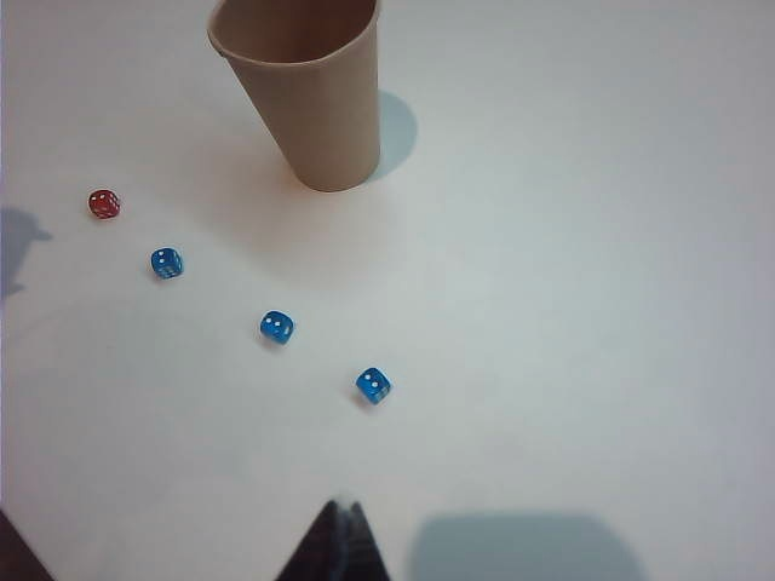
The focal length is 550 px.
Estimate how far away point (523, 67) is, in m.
0.341
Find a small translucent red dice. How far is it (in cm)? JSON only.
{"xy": [103, 202], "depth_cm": 31.0}
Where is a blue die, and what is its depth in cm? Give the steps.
Pixel: (372, 384)
Endpoints: (362, 373), (384, 395)
Size in the image = √((384 − 362)² + (395 − 373)²) = 31 px
Real size ≈ 1.4 cm
Depth = focal length × real size ÷ size in the image = 550 × 1.4 ÷ 31 = 24.8 cm
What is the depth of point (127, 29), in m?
0.404
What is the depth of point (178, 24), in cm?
40.0
